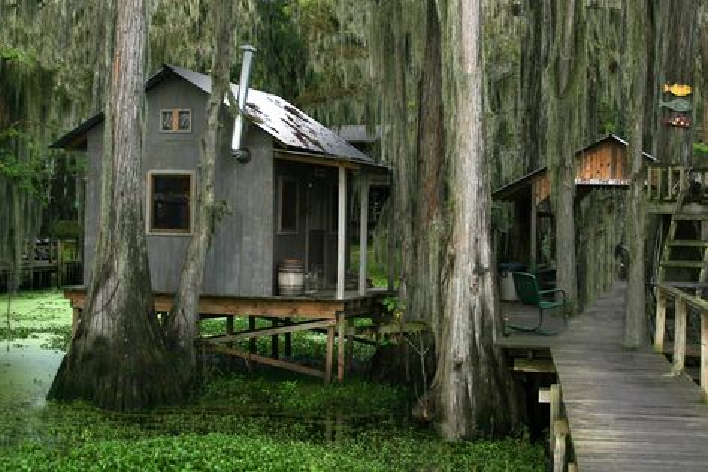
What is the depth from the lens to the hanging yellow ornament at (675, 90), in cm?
1352.3
